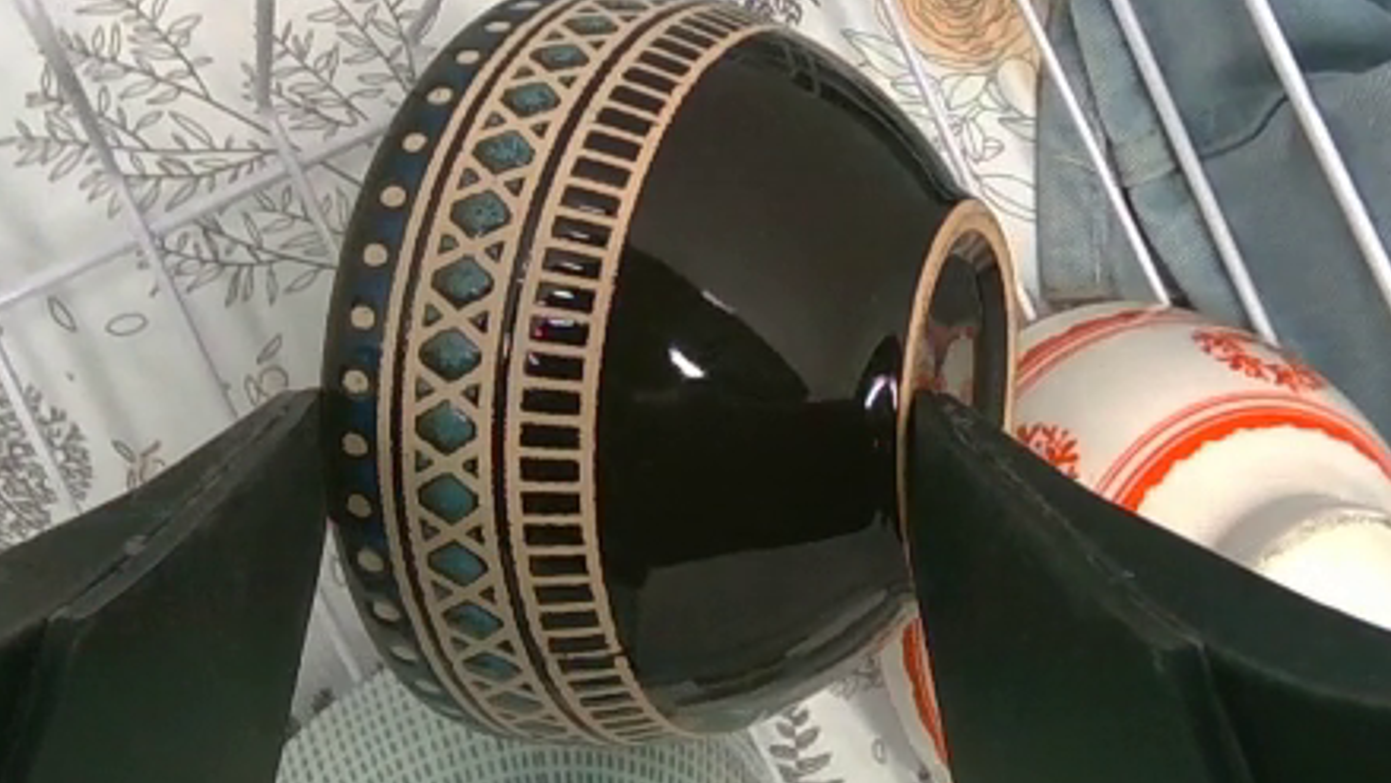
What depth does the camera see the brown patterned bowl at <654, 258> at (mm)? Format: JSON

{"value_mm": 133}

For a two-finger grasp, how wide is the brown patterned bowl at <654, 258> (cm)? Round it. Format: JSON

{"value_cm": 7}

